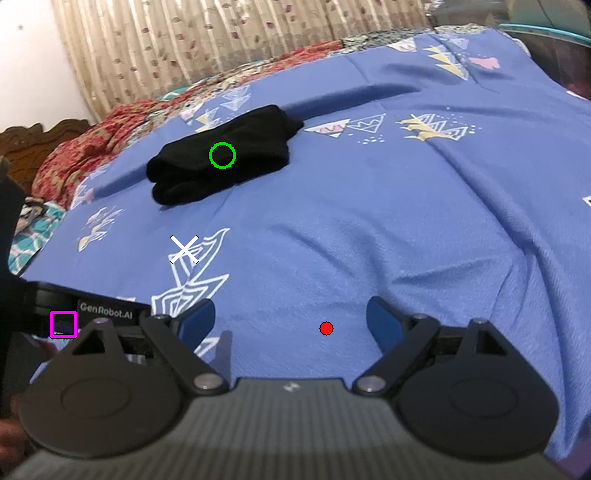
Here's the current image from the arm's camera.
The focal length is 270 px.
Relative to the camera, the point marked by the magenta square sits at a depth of 11 cm.
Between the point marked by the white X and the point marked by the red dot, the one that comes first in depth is the point marked by the red dot.
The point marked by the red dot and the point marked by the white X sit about 19 cm from each other.
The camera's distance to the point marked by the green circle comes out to 36 cm.
